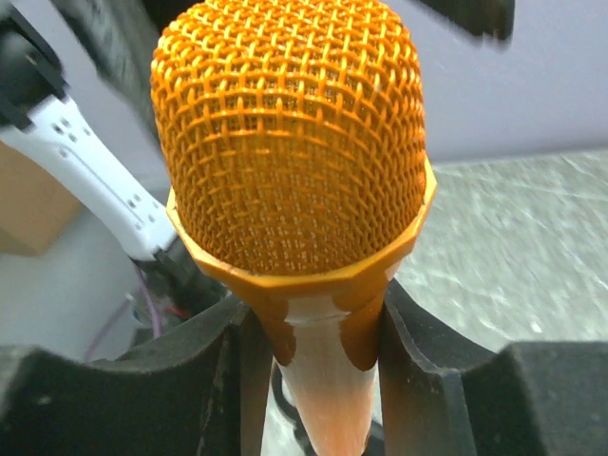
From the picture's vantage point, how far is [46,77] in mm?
408

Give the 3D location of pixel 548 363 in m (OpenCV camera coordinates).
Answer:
(0.019, 0.011, 0.031)

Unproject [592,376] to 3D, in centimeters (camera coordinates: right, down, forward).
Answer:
(2.2, 1.2, 3.0)

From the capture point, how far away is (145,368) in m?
0.06

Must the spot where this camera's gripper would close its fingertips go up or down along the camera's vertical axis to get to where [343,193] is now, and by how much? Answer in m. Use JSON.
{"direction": "up", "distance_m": 0.023}

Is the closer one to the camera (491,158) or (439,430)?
(439,430)

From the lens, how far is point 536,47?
1.956 ft

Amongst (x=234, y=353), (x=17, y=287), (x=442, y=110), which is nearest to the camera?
(x=234, y=353)

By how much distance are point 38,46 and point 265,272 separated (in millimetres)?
449

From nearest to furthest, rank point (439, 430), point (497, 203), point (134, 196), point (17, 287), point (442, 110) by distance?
point (439, 430), point (134, 196), point (497, 203), point (442, 110), point (17, 287)

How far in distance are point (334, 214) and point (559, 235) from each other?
2.127ft

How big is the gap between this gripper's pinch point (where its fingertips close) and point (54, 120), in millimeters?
389

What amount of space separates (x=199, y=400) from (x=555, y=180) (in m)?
0.74

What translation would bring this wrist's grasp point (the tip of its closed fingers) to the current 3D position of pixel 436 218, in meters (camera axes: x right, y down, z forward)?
(0.208, -0.034, 0.507)

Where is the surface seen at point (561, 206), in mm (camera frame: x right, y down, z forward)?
(410, -34, 618)

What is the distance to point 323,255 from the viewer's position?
0.211 feet

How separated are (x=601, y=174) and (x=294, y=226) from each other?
77.2cm

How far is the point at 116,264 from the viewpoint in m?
0.73

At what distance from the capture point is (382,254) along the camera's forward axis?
67 mm

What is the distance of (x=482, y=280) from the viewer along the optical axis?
0.57 m

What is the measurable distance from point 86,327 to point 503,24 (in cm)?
70.9

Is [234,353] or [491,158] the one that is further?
[491,158]

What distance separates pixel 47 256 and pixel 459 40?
30.99 inches

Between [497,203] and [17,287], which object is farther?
[17,287]

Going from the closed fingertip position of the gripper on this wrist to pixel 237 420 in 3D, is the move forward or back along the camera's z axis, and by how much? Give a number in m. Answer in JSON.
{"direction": "back", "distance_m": 0.056}

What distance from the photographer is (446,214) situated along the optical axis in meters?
0.66

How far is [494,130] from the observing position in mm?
714
